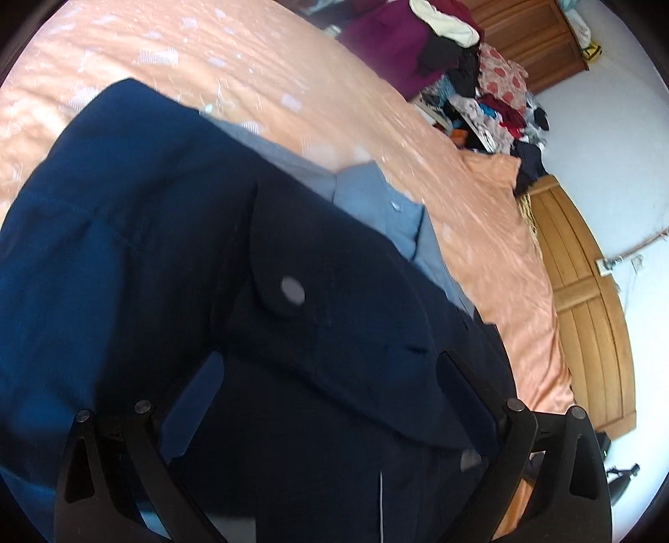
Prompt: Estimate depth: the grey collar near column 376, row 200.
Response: Approximately 25.5 cm

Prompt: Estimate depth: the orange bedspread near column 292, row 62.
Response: Approximately 30.0 cm

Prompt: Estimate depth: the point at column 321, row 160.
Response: Approximately 23.6 cm

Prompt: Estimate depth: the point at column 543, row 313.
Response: Approximately 66.2 cm

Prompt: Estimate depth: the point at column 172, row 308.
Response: Approximately 9.8 cm

